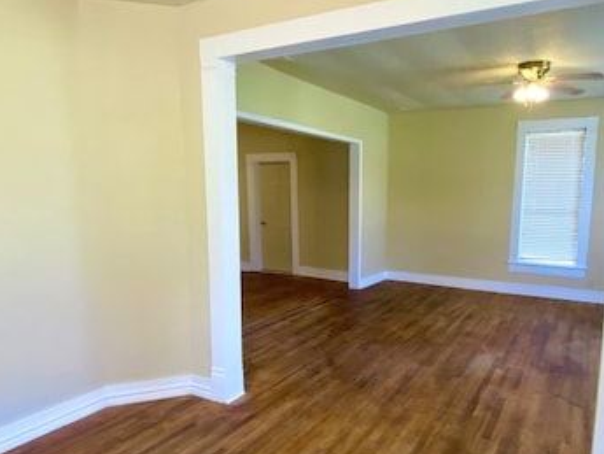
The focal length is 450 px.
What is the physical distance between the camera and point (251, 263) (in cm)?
816

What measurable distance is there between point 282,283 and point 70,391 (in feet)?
13.8

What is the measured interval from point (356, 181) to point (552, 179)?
2.64 metres

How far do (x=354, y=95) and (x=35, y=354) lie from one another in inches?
169

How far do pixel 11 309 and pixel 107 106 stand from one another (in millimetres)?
1351

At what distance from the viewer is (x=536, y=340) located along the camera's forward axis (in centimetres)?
419

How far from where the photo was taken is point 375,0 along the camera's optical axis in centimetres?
230

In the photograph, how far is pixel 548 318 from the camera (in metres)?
4.89

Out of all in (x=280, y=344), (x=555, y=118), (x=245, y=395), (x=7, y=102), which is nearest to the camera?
(x=7, y=102)

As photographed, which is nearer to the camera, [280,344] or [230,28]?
[230,28]

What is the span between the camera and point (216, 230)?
311cm

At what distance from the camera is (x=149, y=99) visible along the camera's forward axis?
10.4 feet

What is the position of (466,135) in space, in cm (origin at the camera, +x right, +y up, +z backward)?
(238, 128, -631)

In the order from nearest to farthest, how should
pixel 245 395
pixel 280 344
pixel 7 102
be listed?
pixel 7 102
pixel 245 395
pixel 280 344

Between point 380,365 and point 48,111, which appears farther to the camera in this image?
point 380,365

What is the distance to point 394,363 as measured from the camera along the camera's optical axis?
378cm

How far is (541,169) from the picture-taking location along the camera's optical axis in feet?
19.1

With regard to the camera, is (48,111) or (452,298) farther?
(452,298)

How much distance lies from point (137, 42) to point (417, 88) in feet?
10.2

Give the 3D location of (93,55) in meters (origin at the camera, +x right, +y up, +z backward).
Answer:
(-1.26, 1.05, -3.07)

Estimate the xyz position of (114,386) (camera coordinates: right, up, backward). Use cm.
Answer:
(-127, -112, -326)

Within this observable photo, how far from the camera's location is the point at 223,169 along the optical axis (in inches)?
120

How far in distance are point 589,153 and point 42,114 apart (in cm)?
576
